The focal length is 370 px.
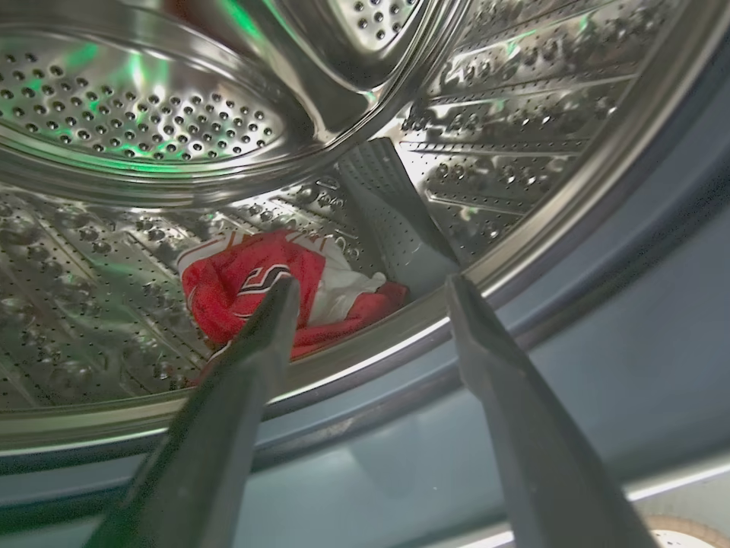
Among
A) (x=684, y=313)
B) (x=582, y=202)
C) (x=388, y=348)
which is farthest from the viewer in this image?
(x=388, y=348)

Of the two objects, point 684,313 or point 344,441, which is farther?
point 344,441

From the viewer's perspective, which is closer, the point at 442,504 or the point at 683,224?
the point at 683,224

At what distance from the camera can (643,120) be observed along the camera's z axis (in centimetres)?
13.9

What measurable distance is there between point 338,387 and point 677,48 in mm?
216

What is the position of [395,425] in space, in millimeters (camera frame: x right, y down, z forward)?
(15, 76, 189)

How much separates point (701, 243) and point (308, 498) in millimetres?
192

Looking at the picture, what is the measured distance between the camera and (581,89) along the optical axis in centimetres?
24.4

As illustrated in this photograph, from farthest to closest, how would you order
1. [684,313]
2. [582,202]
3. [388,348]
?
[388,348] > [582,202] > [684,313]

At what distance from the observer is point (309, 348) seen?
232 millimetres

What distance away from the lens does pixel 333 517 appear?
0.172m

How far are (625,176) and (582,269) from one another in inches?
1.60

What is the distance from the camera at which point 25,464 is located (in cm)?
15.3

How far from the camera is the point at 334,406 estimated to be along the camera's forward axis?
20.5 cm

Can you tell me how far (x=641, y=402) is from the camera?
131 mm

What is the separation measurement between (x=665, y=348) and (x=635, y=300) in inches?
0.78

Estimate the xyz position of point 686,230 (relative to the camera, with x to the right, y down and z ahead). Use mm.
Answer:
(114, -15, 124)

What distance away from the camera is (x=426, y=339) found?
20.6 centimetres

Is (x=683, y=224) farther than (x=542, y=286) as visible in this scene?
No

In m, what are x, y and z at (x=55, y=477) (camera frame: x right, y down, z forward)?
(-0.130, 0.085, 0.157)

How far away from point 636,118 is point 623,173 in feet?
0.077

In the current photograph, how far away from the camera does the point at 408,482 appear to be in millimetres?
172

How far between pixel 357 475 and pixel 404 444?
0.027 meters
